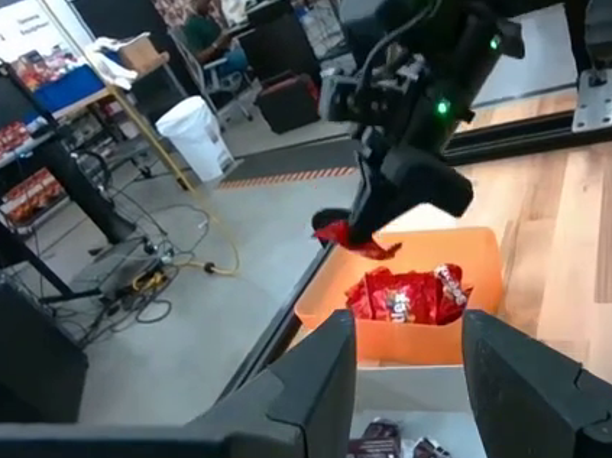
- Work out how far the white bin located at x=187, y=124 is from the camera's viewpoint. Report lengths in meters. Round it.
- Around 3.82 meters
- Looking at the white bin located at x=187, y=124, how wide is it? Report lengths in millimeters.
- Around 403 millimeters
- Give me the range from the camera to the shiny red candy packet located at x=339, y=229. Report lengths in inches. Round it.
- Around 17 inches
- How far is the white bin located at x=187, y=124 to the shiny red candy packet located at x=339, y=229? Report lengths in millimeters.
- Around 3815 millimeters
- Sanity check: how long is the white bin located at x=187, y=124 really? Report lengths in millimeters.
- Around 597 millimeters
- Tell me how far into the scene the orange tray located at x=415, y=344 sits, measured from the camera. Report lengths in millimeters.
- Around 398 millimeters
